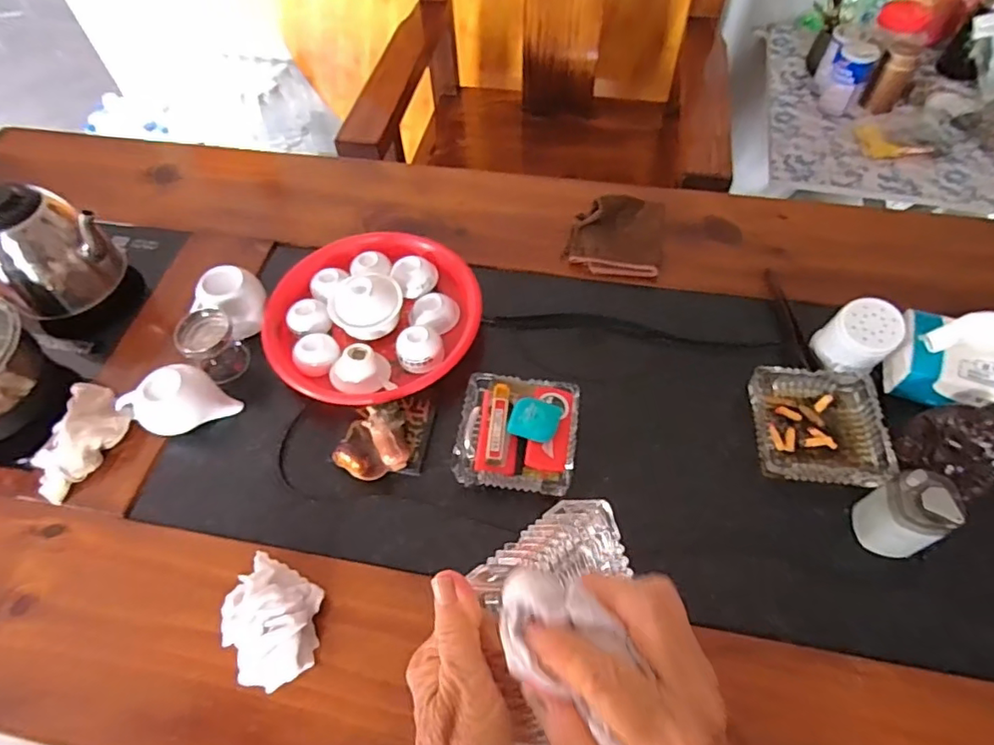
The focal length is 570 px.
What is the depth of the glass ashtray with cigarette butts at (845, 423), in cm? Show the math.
Opposite edges: (754, 428), (886, 428)
Real size ~ 14.0 cm
Apparent size = 886 - 754 = 132 px
Depth = focal length * real size / apparent size = 570 * 14.0 / 132 = 60.5 cm
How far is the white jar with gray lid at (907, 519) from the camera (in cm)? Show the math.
Opposite edges: (860, 545), (952, 485)
Real size ~ 10.0 cm
Apparent size = sqrt((952 - 860)**2 + (545 - 485)**2) = 110 px
Depth = focal length * real size / apparent size = 570 * 10.0 / 110 = 51.8 cm
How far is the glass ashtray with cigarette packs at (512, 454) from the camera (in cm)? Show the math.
Opposite edges: (457, 428), (577, 441)
Real size ~ 12.6 cm
Apparent size = sqrt((577 - 457)**2 + (441 - 428)**2) = 121 px
Depth = focal length * real size / apparent size = 570 * 12.6 / 121 = 59.4 cm
